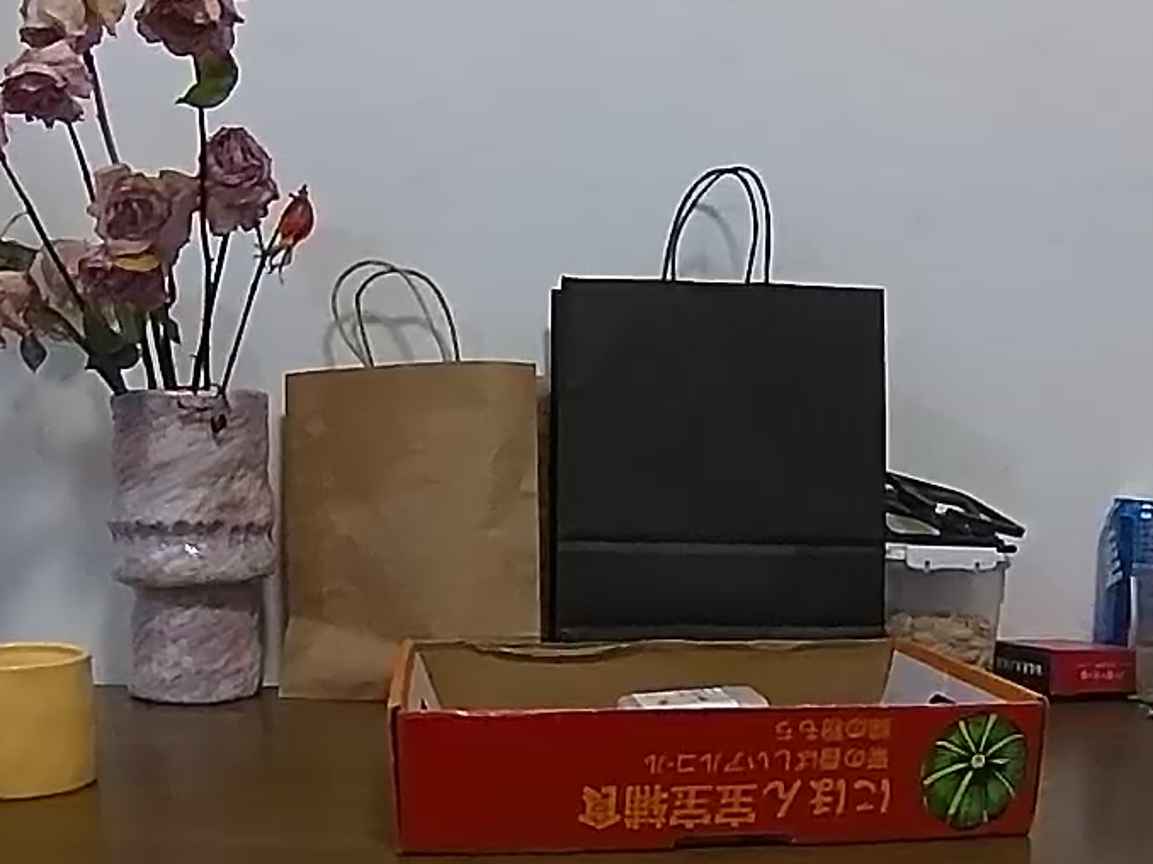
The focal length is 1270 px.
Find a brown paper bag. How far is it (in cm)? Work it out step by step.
Position in the image: (408, 526)
Opposite edges: (281, 481), (538, 483)
Apparent size = √((538 − 281)² + (483 − 481)²) = 257 px
True size ≈ 21.1 cm
Distance = focal length × true size / apparent size = 1270 × 21.1 / 257 = 104.3 cm
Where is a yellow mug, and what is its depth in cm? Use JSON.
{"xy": [9, 721], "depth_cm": 66.7}
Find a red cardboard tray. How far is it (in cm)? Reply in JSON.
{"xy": [689, 790], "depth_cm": 60.2}
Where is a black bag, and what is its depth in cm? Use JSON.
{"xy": [718, 458], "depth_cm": 95.1}
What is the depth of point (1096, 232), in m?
1.04
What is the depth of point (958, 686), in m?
0.72
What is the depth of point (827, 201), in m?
1.04
